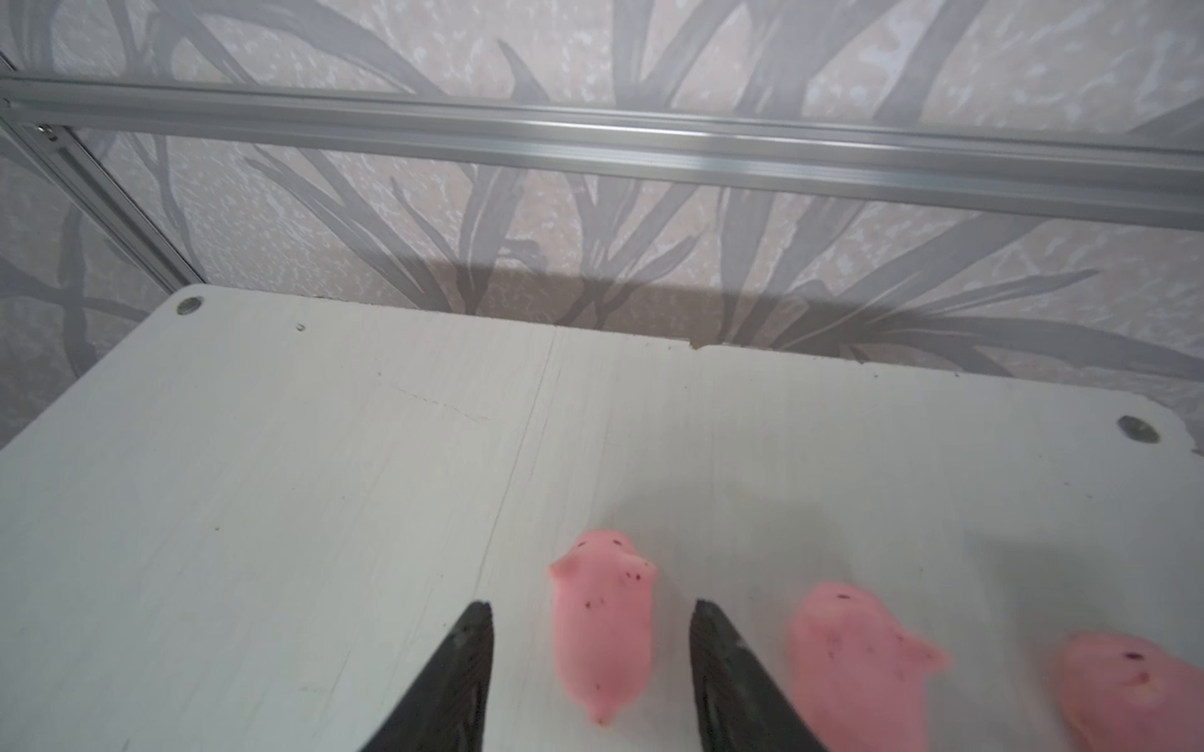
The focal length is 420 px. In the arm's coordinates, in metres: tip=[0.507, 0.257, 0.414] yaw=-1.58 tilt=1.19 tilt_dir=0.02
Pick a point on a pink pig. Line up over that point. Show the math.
Pink pig: pixel (604, 575)
Where the gripper would land: (597, 650)
Error right in the image ~ 0.003 m
Error up in the image ~ 0.018 m
Image right, in the arm's axes = (cos(yaw), sin(yaw)) = (cos(-1.58), sin(-1.58)) = (-0.009, -1.000)
Image up, in the arm's axes = (-sin(yaw), cos(yaw)) = (1.000, -0.009)
Move = error right * image right + error up * image up = 0.003 * (-0.009, -1.000) + 0.018 * (1.000, -0.009) = (0.018, -0.003) m
New position = tip + move = (0.507, 0.257) + (0.018, -0.003) = (0.525, 0.254) m
Length of the move = sqrt(0.018**2 + (-0.003)**2) = 0.018 m
Lined up before moving (within 0.02 m)? 0.018 < 0.02, so yes
